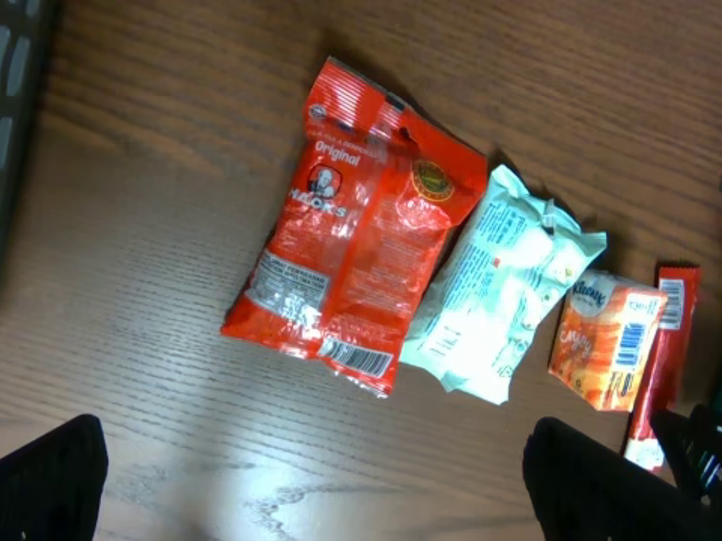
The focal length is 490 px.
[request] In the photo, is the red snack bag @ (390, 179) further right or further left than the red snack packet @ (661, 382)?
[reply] left
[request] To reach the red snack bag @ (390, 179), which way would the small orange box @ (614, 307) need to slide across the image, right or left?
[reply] left
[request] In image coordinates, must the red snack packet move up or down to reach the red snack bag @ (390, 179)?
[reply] up
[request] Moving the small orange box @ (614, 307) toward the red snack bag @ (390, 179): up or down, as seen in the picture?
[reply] up
